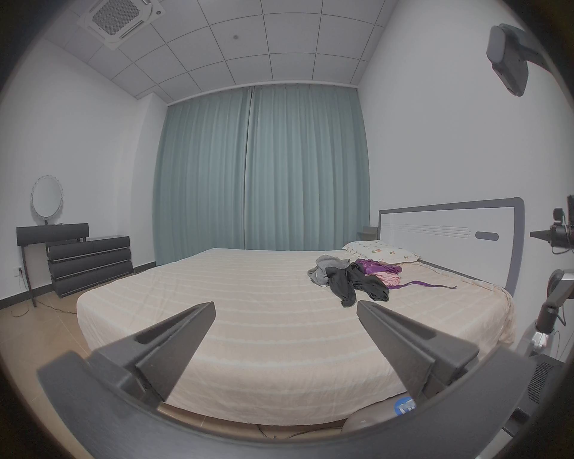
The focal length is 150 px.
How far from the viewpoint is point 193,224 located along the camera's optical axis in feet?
6.739

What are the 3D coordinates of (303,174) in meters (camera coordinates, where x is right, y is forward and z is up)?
(0.232, 1.955, 0.721)

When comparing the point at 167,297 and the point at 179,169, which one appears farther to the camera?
the point at 179,169

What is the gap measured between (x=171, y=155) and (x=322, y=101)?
251.1cm

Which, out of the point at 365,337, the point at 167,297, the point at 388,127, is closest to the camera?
the point at 365,337

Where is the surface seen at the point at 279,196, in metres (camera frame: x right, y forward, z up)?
(-0.088, 1.983, 0.428)

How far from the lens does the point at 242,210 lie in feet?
6.589

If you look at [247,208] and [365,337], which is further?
[247,208]

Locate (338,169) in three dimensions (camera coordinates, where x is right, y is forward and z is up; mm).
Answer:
(705, 1939, 799)

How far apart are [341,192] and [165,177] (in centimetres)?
269.2

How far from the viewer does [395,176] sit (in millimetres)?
1347

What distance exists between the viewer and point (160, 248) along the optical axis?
212.2 centimetres

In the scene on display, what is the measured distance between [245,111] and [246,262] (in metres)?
2.170

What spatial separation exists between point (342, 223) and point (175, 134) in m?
3.002

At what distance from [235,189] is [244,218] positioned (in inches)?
16.51

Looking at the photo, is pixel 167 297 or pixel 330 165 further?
pixel 330 165

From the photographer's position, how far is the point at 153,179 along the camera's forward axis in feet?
6.612

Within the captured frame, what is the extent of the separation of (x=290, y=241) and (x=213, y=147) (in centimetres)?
174.4

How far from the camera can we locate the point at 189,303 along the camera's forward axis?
0.518 m

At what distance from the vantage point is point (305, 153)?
76.25 inches

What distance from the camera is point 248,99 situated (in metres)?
1.908

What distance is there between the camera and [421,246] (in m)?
0.976

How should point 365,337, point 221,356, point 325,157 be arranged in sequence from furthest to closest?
point 325,157
point 365,337
point 221,356
